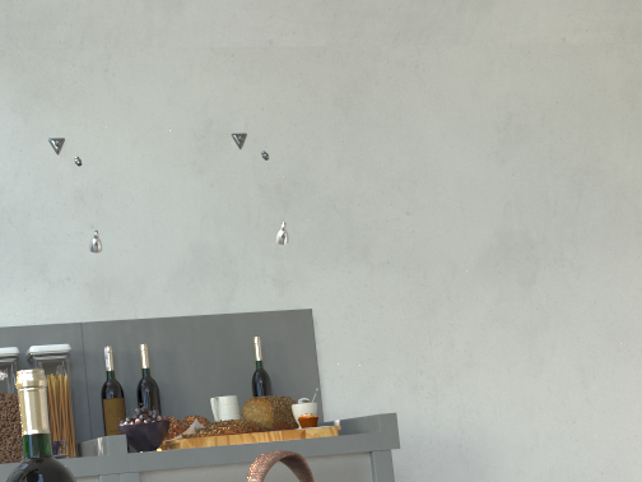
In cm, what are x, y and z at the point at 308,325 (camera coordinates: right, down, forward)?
(-4, 28, 369)

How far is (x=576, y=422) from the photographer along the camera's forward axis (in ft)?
13.0

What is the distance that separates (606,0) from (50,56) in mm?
1941

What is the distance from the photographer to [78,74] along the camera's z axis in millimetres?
3604

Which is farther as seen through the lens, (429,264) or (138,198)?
(429,264)

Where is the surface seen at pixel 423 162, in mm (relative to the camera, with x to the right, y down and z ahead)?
(344, -257, 3967)

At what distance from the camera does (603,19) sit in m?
4.25

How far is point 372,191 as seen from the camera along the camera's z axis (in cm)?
388

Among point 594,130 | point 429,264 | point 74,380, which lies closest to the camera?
point 74,380

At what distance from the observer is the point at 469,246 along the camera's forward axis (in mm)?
3961

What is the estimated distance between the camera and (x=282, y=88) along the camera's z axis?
384cm

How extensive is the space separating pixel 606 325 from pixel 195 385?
4.91ft

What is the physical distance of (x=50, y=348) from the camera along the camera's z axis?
325 cm

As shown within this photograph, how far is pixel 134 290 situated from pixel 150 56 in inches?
30.4

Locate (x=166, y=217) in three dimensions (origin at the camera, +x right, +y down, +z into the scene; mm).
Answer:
(-492, -79, 3607)

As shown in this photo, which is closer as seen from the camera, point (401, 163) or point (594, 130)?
point (401, 163)

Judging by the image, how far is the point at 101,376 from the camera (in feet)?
11.2

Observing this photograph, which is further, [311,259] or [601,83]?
[601,83]

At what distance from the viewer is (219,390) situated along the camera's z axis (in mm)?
3534

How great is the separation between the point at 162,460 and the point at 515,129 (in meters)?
1.90

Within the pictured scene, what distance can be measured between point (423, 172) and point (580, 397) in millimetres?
936

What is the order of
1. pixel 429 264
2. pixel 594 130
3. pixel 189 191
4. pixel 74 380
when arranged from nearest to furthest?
pixel 74 380, pixel 189 191, pixel 429 264, pixel 594 130

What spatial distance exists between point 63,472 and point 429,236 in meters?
2.79
